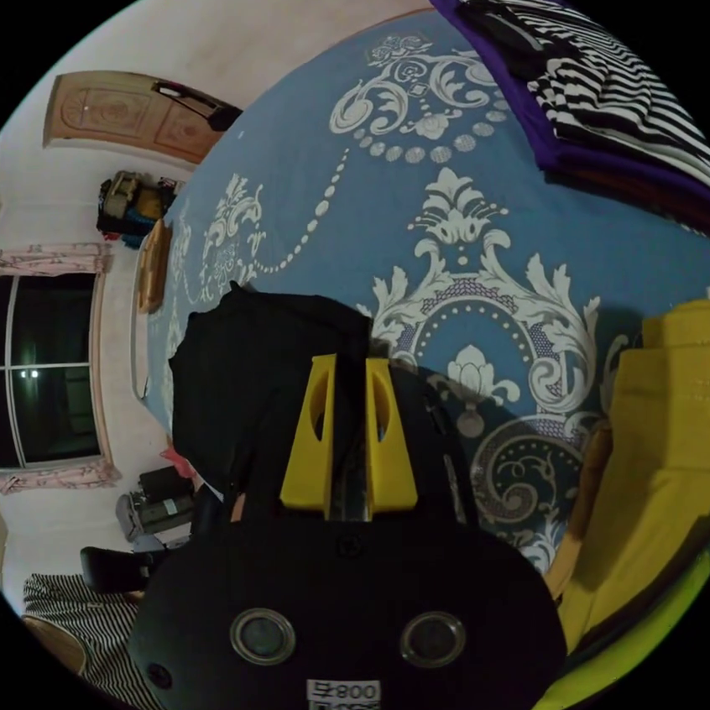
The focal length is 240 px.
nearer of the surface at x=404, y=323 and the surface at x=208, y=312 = surface at x=404, y=323
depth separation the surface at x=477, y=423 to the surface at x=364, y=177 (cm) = 5.0
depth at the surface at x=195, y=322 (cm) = 41.8
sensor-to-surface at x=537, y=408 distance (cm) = 12.1
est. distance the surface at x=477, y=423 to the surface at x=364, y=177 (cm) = 23.7
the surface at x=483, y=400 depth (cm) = 14.2
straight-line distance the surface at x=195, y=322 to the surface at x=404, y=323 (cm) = 43.9
